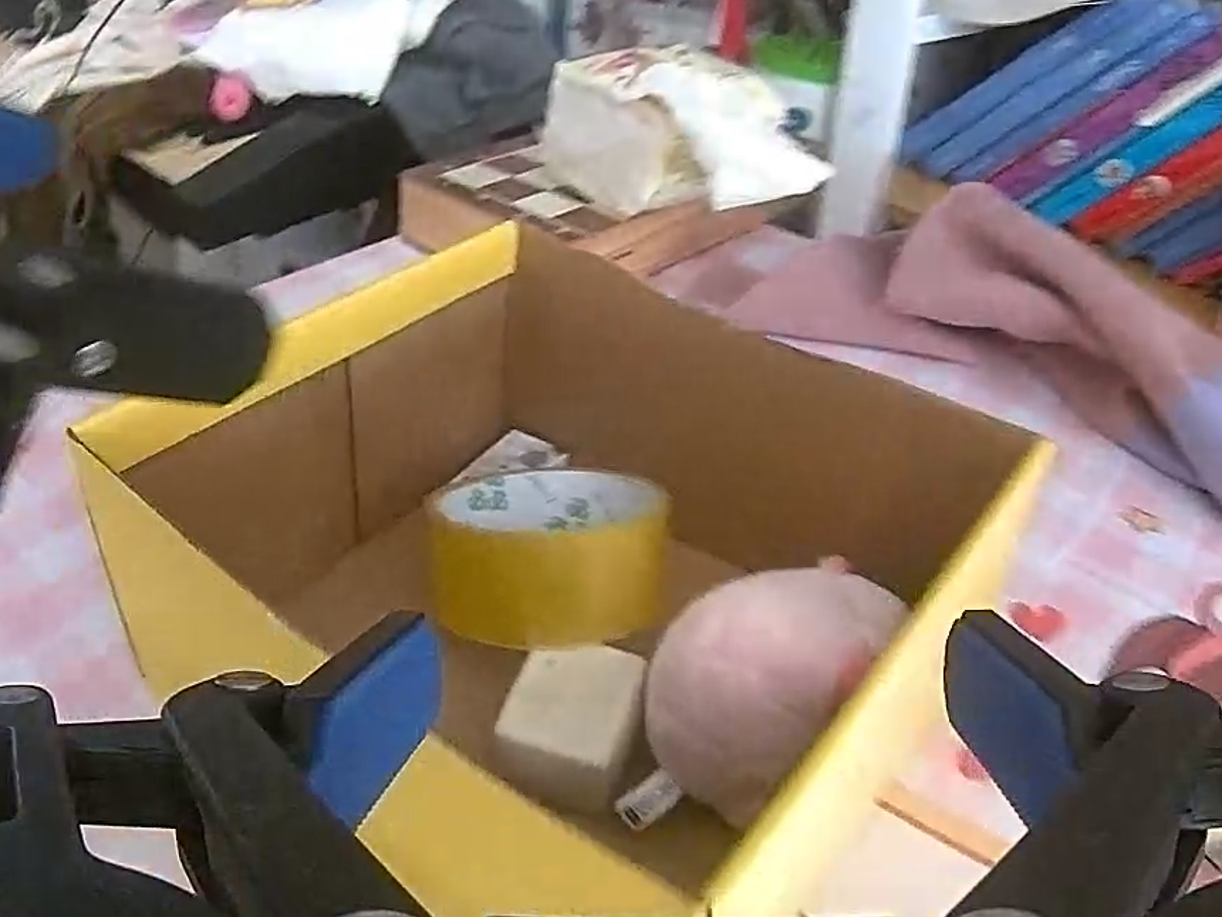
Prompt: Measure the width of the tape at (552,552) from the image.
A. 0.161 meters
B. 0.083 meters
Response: B.

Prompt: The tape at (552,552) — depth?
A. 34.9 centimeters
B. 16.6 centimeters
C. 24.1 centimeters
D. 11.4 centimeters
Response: A.

